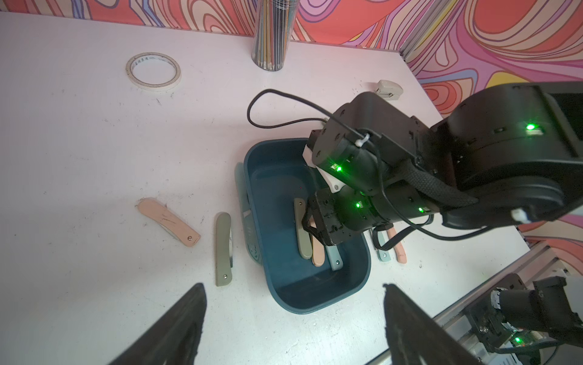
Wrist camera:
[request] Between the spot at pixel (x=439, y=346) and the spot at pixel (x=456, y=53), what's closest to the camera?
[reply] the spot at pixel (x=439, y=346)
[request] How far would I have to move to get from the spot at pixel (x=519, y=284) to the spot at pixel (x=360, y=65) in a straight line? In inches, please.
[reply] about 25.5 inches
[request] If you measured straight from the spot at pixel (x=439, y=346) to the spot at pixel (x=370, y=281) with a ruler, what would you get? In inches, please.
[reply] about 12.9 inches
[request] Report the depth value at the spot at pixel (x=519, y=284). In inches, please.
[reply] about 17.2 inches
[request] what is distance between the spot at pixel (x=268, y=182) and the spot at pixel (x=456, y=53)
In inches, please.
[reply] about 29.5 inches
